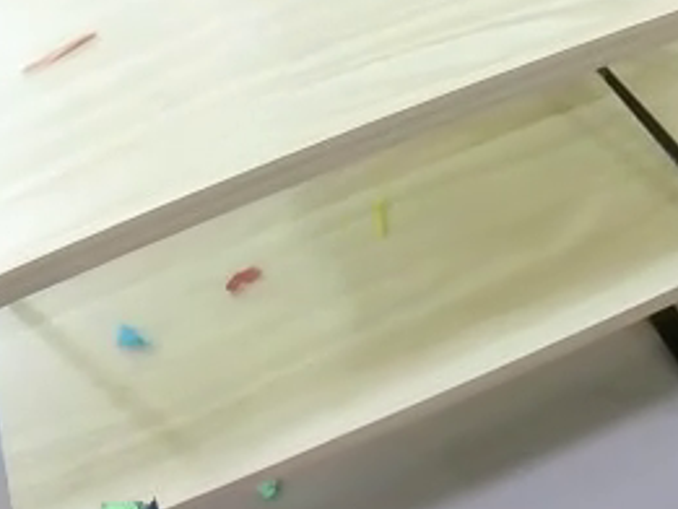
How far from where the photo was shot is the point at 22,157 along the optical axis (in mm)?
332

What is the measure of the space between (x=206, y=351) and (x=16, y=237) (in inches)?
7.56

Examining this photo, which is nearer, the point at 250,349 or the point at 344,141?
the point at 344,141

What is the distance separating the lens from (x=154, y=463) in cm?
45.1

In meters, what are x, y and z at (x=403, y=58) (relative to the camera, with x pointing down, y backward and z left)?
(-0.068, -0.322, -0.022)

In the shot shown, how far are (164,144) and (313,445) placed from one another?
0.183 metres

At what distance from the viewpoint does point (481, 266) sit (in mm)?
485

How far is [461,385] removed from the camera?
446mm

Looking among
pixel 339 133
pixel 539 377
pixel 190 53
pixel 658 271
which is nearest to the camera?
pixel 339 133

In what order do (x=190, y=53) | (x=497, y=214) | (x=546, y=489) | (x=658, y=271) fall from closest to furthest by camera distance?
(x=190, y=53), (x=658, y=271), (x=497, y=214), (x=546, y=489)

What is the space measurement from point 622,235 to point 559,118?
93mm

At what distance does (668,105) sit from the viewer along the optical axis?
20.75 inches

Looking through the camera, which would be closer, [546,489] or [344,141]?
[344,141]

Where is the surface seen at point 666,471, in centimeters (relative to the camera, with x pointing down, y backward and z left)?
(13.6, -55.4, -20.4)

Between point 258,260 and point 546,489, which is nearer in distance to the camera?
point 258,260

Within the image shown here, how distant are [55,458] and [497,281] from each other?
244 millimetres

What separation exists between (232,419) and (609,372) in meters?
0.276

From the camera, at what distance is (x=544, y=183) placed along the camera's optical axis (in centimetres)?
51.1

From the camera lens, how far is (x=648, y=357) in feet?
1.992

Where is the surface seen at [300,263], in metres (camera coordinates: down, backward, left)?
(0.005, -0.508, 0.021)

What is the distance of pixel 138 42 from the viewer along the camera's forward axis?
35.8 centimetres

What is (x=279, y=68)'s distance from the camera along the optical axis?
0.331 meters

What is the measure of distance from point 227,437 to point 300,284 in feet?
0.309
